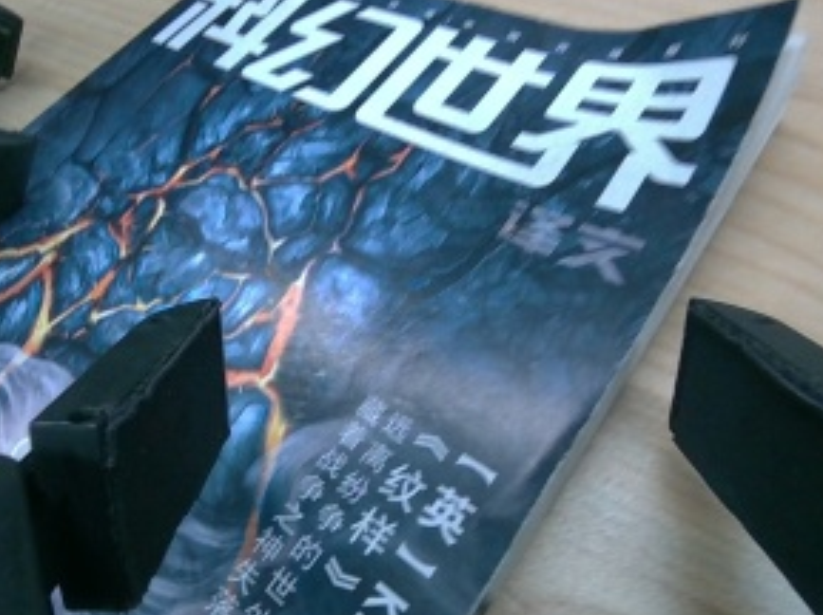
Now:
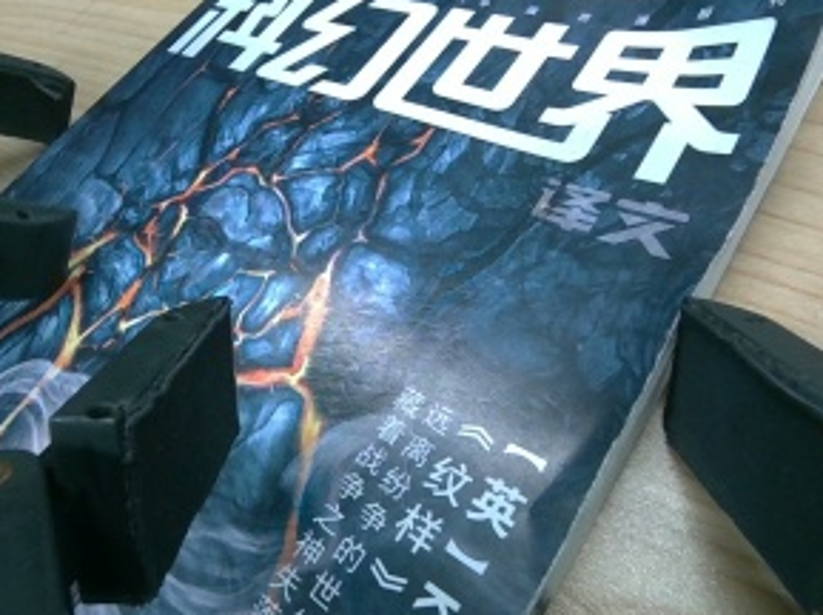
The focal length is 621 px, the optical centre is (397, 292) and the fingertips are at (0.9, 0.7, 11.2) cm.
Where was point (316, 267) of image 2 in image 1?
[291, 274]
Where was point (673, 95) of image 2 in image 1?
[638, 127]
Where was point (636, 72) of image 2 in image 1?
[606, 103]
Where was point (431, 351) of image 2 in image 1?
[395, 362]
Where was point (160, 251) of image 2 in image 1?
[135, 244]
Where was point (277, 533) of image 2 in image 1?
[238, 530]
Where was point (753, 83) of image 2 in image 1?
[711, 119]
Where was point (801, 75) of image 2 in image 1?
[754, 112]
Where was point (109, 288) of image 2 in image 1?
[81, 277]
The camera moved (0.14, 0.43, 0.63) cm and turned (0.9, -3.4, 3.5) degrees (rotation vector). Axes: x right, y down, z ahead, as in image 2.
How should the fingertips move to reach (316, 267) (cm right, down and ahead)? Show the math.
Same point in image 1: (291, 274)
Lens distortion: small
Corrected for the turn = (291, 274) rotated by (-0.9, 3.4, -3.5) degrees = (328, 289)
Disparity in y = 289 − 267 = 22 px
Pixels from centre = 289 − 292 = -3 px
Depth = (focal length × move down − pixels from centre × move ahead) / disparity = (621 × 0.43 − (-3) × 0.63) / 22 = (267.03 − (-1.89)) / 22 = 268.92 / 22 = 12.2 cm
Right of the camera = (x − centre x) × depth / focal length = (316 − 397) × 12.2 / 621 = -1.6 cm
Down from the camera = (y − centre y) × depth / focal length = (267 − 292) × 12.2 / 621 = -0.5 cm
From the fingertips = (right, down, depth) − fingertips = (-1.6, -0.5, 12.2) − (0.9, 0.7, 11.2) = (-2.5, -1.2, 1.0) cm
Would closing now pinch that exact spot? maybe
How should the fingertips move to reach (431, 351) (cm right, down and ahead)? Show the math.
Same point in image 1: (395, 362)
Lens distortion: small
Corrected for the turn = (395, 362) rotated by (-0.9, 3.4, -3.5) degrees = (436, 371)
Disparity in y = 371 − 351 = 20 px
Pixels from centre = 371 − 292 = 79 px
Depth = (focal length × move down − pixels from centre × move ahead) / disparity = (621 × 0.43 − 79 × 0.63) / 20 = (267.03 − 49.77) / 20 = 217.26 / 20 = 10.9 cm
Right of the camera = (x − centre x) × depth / focal length = (431 − 397) × 10.9 / 621 = 0.6 cm
Down from the camera = (y − centre y) × depth / focal length = (351 − 292) × 10.9 / 621 = 1.0 cm
From the fingertips = (right, down, depth) − fingertips = (0.6, 1.0, 10.9) − (0.9, 0.7, 11.2) = (-0.3, 0.3, -0.3) cm
Would closing now pinch that exact spot? yes
